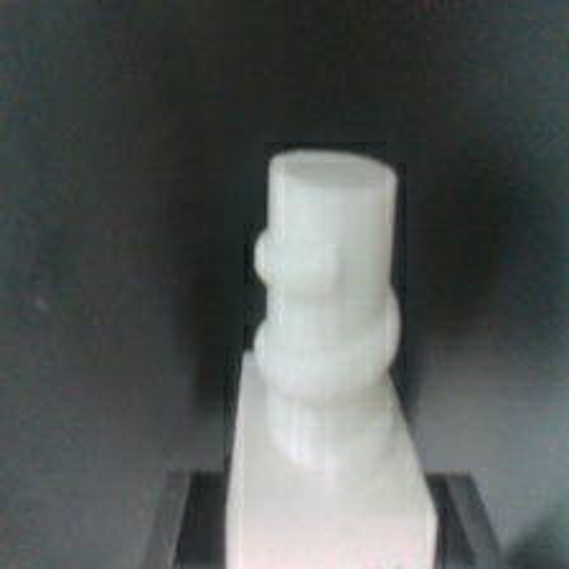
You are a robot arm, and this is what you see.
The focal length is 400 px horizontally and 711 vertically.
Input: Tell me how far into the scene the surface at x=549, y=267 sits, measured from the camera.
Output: About 8.6 cm
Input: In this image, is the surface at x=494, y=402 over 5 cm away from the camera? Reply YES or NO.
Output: YES
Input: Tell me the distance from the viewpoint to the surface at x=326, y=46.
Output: About 7.7 cm
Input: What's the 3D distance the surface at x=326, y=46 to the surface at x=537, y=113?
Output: About 4.3 cm
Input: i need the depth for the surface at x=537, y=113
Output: About 8.0 cm
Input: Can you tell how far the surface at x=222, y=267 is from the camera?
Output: About 8.6 cm
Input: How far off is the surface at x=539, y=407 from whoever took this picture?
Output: About 9.3 cm
